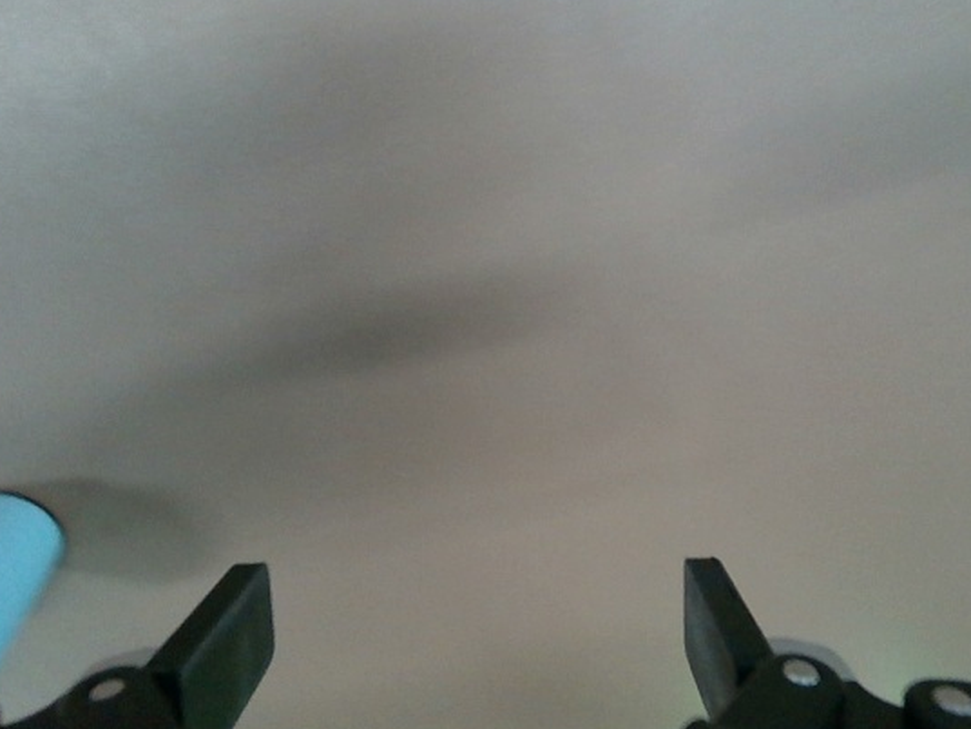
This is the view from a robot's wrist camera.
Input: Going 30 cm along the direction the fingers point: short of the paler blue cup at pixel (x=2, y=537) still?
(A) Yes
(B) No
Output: B
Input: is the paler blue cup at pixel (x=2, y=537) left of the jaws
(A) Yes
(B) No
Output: A
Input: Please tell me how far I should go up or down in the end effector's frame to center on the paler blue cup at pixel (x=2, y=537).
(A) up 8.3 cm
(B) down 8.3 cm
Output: B
